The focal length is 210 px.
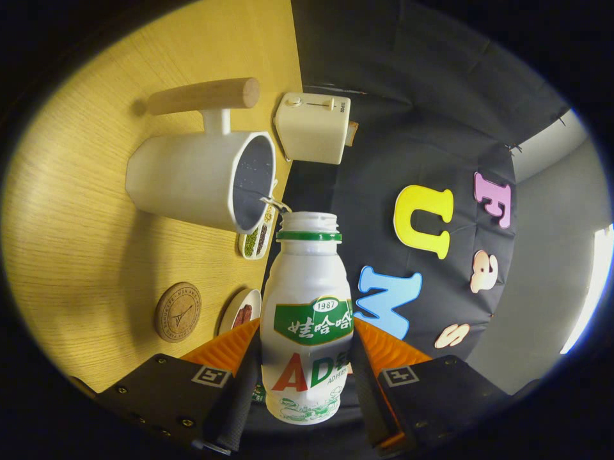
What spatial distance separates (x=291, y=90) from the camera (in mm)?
464

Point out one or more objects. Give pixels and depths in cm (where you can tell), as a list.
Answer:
- wooden table (80,255)
- cream toaster (313,128): 39.5 cm
- bottle (308,319): 9.2 cm
- wooden handle (204,96): 7.0 cm
- white cup (201,179): 9.3 cm
- round coaster (178,312): 17.2 cm

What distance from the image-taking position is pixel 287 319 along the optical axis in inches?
3.74

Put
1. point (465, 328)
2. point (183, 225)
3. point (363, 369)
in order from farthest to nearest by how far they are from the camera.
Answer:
1. point (465, 328)
2. point (183, 225)
3. point (363, 369)

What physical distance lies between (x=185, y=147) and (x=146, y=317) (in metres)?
0.165

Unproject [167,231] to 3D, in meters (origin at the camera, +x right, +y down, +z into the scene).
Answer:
(-0.128, 0.000, 0.164)

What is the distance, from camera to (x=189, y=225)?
198 millimetres

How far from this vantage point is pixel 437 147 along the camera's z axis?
0.765 m

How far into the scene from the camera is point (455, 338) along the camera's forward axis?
2.239ft

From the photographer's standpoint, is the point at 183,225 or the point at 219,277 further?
the point at 219,277

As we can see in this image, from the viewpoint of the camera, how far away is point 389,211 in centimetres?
73.9

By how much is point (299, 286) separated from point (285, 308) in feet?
0.048

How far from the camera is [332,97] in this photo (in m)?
0.387

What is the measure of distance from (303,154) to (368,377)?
53.5 centimetres

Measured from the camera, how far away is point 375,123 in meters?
0.780

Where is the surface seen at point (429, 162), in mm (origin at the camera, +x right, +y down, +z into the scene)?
(530, -343, 758)

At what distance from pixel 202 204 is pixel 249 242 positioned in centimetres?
24.9

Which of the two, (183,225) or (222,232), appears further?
(222,232)
